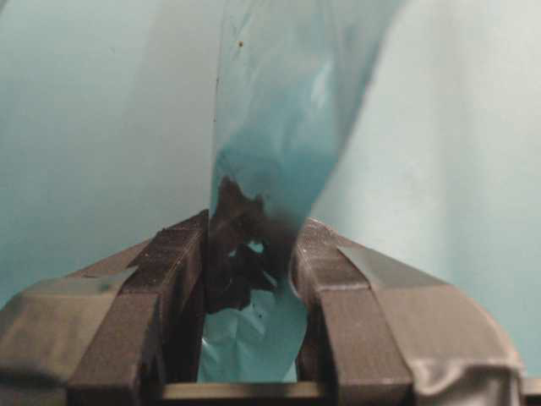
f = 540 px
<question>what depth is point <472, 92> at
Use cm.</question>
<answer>about 24.0 centimeters</answer>
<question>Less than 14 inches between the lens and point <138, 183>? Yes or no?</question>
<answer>yes</answer>
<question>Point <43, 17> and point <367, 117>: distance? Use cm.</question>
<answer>about 14.1 centimeters</answer>
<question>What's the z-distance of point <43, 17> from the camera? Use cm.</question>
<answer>about 22.4 centimeters</answer>
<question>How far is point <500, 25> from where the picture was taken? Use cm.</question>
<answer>about 27.2 centimeters</answer>
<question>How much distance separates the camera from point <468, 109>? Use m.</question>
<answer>about 0.234 meters</answer>
